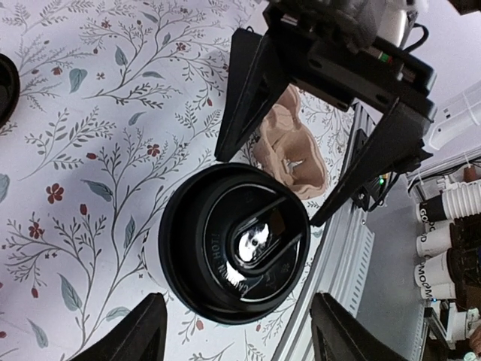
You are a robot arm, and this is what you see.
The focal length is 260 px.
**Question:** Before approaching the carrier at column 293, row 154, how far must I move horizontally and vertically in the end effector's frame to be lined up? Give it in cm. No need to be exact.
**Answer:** You'd move 7 cm to the right and 3 cm down.

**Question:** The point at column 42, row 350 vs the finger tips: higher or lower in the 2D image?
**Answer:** In the 2D image, the point at column 42, row 350 appears lower than the finger tips.

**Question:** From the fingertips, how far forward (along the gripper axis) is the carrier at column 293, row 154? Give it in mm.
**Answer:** Something like 258 mm.

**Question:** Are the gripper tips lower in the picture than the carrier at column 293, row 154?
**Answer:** Yes.

